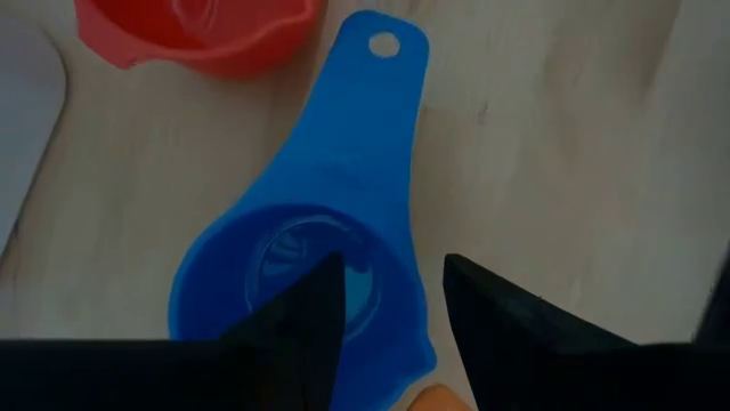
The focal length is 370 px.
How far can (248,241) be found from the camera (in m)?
0.12

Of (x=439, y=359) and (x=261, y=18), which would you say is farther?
(x=439, y=359)

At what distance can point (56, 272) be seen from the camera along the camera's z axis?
15.1cm

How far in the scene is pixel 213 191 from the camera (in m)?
0.15

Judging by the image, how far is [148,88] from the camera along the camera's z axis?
5.71 inches

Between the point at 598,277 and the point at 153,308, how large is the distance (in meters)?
0.19

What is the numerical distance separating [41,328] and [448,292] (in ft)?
0.55

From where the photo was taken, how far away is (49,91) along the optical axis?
0.468ft

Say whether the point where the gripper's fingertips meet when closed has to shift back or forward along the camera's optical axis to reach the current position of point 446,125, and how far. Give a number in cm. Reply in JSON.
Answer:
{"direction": "forward", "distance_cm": 4.2}

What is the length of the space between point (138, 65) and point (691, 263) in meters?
0.25

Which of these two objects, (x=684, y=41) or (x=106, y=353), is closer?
(x=106, y=353)

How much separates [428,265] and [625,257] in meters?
0.09

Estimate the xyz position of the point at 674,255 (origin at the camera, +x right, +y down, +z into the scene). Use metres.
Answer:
(0.135, 0.020, 0.161)

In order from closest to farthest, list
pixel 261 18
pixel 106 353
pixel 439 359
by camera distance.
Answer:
1. pixel 106 353
2. pixel 261 18
3. pixel 439 359

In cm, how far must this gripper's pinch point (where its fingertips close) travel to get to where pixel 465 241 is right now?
5.8

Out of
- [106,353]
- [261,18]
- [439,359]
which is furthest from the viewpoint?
[439,359]

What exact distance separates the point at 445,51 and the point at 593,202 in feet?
0.29

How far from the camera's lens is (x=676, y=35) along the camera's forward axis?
14.9cm

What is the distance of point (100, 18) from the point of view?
0.10m

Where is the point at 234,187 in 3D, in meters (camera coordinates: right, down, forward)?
(-0.055, -0.009, 0.151)

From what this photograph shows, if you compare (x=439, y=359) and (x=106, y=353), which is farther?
(x=439, y=359)

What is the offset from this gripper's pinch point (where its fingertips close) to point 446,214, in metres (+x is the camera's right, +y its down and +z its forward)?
(0.023, -0.017, 0.046)

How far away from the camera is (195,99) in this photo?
14.6cm

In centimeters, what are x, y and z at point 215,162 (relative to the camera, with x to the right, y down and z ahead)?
(-6.2, -1.9, 14.9)

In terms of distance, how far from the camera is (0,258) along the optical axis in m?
0.15

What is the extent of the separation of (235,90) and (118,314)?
0.11 m

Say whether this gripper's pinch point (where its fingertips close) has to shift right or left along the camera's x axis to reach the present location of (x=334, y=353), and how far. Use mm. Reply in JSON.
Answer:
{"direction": "left", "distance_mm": 18}
